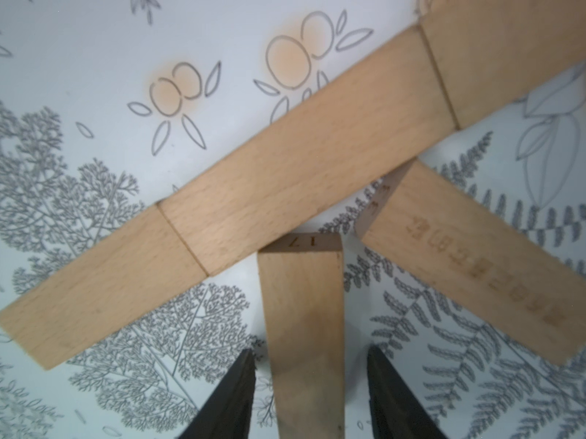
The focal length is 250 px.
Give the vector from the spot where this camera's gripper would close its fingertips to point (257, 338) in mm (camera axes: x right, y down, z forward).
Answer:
(-20, -7, 3)

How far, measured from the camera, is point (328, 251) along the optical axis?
2.72 inches

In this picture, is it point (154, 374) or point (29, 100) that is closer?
point (29, 100)

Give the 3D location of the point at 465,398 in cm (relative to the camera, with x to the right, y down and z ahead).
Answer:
(7.1, 6.9, 9.6)

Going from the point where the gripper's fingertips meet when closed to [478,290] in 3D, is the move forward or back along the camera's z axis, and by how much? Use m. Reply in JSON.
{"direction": "back", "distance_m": 0.027}

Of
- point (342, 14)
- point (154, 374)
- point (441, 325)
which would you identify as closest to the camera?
point (342, 14)

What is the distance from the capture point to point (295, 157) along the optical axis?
0.062 m

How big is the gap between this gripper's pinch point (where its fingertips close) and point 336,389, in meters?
0.015

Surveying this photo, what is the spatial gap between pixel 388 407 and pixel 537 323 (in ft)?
0.166

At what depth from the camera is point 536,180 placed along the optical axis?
0.070 meters

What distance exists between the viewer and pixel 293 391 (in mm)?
84

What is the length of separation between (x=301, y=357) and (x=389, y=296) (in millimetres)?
36

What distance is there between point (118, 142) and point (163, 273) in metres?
0.041

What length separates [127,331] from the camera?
10.3cm

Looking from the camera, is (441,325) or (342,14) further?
(441,325)

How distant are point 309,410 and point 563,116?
4.57 inches

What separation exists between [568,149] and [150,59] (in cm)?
12.4

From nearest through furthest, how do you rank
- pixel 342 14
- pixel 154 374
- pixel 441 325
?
pixel 342 14, pixel 441 325, pixel 154 374

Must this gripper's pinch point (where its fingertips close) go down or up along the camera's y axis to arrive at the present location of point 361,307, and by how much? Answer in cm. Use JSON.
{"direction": "up", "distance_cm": 2.1}

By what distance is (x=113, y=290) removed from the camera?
0.080 metres

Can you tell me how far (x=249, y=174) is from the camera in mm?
65

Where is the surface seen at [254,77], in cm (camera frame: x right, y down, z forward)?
(-1.1, -3.8, 7.1)

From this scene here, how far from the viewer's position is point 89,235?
0.092m

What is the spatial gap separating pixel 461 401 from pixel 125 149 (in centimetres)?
15.4

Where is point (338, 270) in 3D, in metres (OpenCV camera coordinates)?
(0.013, 0.014, 0.070)

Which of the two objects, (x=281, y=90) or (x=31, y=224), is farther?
(x=31, y=224)

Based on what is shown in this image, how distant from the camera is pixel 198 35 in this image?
0.230 ft
